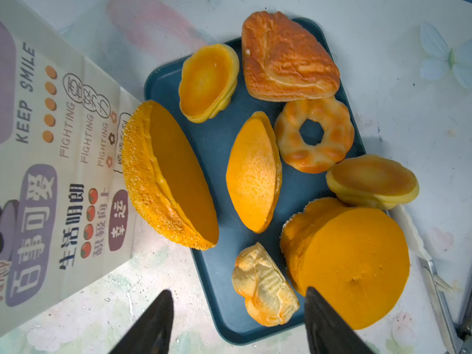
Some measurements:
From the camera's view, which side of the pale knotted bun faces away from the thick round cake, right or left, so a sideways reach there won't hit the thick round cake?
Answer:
Left
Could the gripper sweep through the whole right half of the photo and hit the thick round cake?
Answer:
Yes
